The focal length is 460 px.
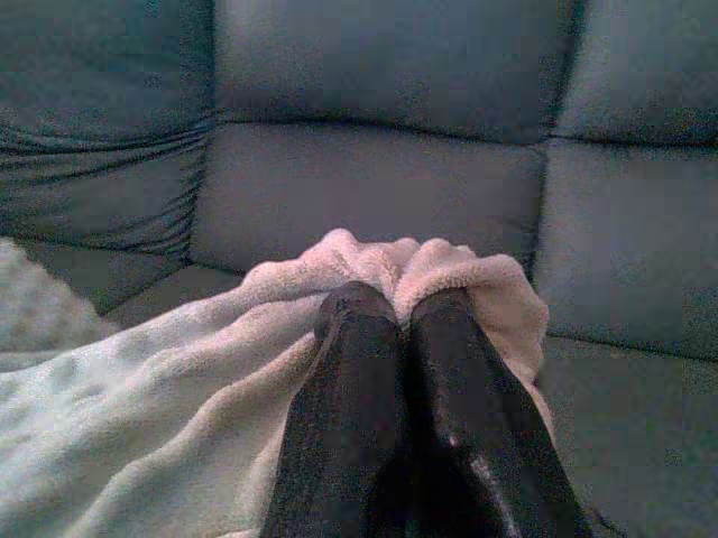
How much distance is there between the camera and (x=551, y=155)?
24.11 inches

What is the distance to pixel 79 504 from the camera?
91mm

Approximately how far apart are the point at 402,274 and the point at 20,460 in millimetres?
91

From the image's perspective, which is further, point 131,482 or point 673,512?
point 673,512

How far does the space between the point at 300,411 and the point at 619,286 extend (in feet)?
1.949

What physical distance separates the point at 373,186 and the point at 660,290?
1.258ft

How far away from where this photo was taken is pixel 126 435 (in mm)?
99

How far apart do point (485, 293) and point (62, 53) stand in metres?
0.798

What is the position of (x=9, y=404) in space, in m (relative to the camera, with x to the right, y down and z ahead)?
(-0.098, 0.039, 0.127)

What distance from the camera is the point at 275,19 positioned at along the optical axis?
24.64 inches

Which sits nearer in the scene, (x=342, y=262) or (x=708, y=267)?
(x=342, y=262)

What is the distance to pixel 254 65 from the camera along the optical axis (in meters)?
0.662

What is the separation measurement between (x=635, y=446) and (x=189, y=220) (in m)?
0.661

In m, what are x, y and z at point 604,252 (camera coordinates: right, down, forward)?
(0.306, -0.014, 0.566)

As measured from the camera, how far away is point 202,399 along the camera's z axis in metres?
0.106

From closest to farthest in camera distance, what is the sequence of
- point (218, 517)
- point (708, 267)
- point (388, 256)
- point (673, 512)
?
point (218, 517)
point (388, 256)
point (673, 512)
point (708, 267)

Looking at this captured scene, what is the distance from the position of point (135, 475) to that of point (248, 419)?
0.023 metres

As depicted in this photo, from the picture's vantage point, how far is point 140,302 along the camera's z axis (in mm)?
615

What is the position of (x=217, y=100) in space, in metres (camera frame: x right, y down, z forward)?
(-0.226, -0.260, 0.722)

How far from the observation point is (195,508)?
87mm

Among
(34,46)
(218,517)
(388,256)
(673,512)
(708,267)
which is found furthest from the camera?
(34,46)

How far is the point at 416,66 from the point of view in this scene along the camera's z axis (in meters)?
0.597

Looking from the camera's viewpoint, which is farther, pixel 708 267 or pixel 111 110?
pixel 111 110
